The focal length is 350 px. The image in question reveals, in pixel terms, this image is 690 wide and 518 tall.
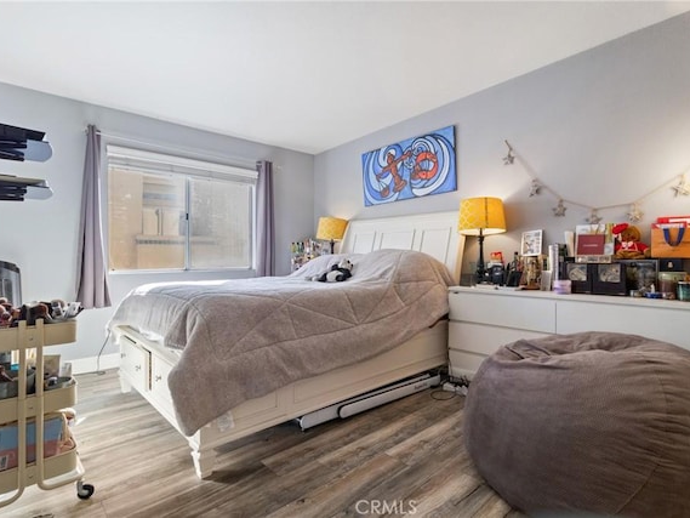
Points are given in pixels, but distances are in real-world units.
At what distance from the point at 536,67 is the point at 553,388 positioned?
96.4 inches

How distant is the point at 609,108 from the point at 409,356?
2.18 m

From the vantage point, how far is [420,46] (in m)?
2.35

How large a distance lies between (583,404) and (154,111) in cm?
392

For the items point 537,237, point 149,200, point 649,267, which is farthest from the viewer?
point 149,200

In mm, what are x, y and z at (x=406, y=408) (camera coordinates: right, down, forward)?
(403, 964, 2253)

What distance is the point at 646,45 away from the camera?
7.11ft

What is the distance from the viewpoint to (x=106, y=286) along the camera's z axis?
3230mm

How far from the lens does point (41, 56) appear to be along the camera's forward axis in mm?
2492

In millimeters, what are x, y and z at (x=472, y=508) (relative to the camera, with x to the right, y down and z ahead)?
(490, 957, 1330)

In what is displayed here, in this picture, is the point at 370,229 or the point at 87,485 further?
the point at 370,229

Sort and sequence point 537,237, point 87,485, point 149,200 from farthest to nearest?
1. point 149,200
2. point 537,237
3. point 87,485

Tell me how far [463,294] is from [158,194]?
3.18m

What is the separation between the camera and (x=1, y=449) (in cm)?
132

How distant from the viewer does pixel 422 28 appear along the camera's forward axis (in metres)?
2.17

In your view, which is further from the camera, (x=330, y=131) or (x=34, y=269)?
(x=330, y=131)

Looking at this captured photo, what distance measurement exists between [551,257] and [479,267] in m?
0.54

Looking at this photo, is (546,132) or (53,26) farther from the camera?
(546,132)

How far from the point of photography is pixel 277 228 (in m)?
4.43

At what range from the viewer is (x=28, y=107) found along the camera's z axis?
2966 millimetres

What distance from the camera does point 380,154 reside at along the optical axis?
383 centimetres

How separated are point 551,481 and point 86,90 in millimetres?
4006

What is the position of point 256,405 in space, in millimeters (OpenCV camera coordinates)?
(-439, 731, 1755)
